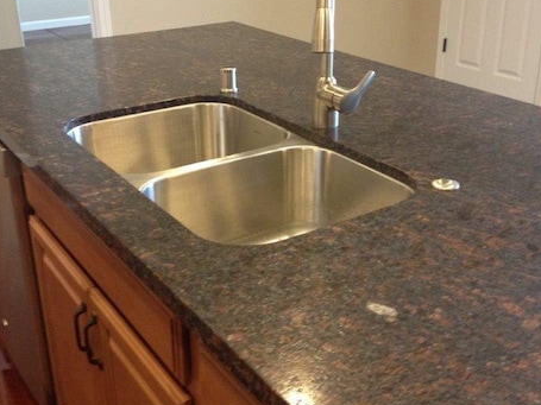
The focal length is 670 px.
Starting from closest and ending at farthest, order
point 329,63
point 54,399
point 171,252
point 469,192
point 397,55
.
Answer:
point 171,252
point 469,192
point 329,63
point 54,399
point 397,55

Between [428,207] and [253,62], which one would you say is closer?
[428,207]

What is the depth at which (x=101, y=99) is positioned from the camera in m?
1.85

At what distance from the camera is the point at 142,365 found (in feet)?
3.96

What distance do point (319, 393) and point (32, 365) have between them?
1472mm

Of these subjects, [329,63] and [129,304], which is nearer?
[129,304]

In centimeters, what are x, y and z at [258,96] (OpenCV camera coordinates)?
(-3, -29, 186)

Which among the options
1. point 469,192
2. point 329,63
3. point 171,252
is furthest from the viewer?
point 329,63

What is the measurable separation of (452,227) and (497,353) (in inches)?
13.5

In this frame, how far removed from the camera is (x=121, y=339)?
127cm

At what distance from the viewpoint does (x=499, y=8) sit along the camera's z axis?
4.73 metres

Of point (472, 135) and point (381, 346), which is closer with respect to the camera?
point (381, 346)

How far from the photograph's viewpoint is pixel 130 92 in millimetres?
1917

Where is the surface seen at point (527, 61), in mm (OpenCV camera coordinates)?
(1784, -983, 4639)

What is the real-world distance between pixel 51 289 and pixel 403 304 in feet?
3.48

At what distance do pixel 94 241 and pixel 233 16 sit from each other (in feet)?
11.3

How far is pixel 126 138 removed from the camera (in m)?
1.82

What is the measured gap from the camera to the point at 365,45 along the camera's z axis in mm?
5277

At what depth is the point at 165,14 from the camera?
13.8 feet

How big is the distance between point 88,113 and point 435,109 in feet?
2.95

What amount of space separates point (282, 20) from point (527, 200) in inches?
147

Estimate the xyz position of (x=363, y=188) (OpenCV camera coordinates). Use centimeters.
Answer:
(20, -3, 147)

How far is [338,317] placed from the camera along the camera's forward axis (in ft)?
2.97
